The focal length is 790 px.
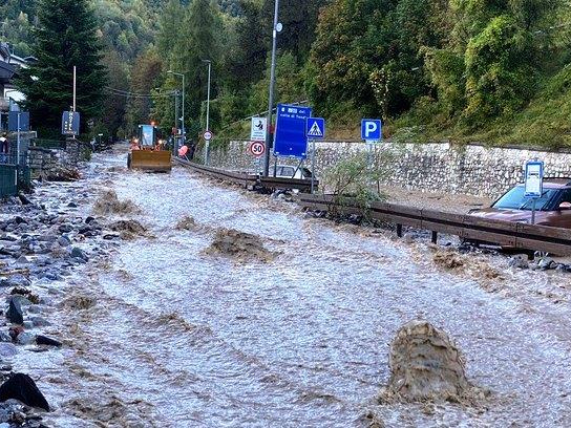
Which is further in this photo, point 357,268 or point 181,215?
point 181,215

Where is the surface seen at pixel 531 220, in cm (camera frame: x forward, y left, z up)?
(1630, -512, -14)

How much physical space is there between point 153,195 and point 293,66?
4050cm

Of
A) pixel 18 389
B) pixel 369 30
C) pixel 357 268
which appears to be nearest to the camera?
pixel 18 389

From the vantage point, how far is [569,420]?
6830 mm

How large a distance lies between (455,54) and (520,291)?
27.4 meters

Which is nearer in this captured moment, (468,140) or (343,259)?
(343,259)

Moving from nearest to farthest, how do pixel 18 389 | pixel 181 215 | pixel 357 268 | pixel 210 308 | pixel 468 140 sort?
pixel 18 389
pixel 210 308
pixel 357 268
pixel 181 215
pixel 468 140

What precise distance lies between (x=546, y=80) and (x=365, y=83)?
15010 mm

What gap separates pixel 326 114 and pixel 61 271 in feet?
141

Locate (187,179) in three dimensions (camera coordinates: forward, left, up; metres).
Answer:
(44.83, 5.57, 1.94)

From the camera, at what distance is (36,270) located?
43.0ft

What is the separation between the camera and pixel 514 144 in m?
31.3

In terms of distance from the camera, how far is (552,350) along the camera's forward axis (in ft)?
30.0

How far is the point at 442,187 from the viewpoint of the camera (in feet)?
119

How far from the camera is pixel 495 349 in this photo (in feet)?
30.2

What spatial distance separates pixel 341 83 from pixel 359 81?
4.73 feet

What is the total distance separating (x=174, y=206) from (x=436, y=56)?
56.9 ft

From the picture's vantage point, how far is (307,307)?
37.6 ft

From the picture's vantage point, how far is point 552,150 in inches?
1121

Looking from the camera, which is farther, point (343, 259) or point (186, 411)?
point (343, 259)

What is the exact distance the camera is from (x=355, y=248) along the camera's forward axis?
17708mm

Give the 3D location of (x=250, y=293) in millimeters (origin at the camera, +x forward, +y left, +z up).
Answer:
(12505, 557, -1256)
